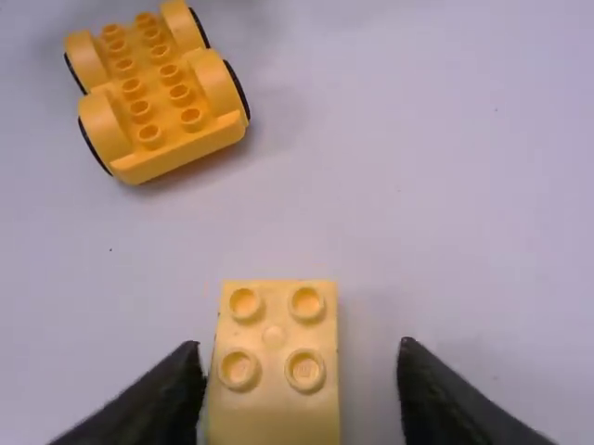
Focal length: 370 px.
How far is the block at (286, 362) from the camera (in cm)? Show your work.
Real span: about 3.0 cm
Opposite edges: (212, 362), (337, 362)
Span in pixels = 337 - 212 = 125 px
Distance = focal length * real span / span in pixels = 370 * 3.0 / 125 = 8.9 cm
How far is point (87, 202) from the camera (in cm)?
14.9
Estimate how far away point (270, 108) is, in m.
0.166
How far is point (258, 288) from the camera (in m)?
0.097
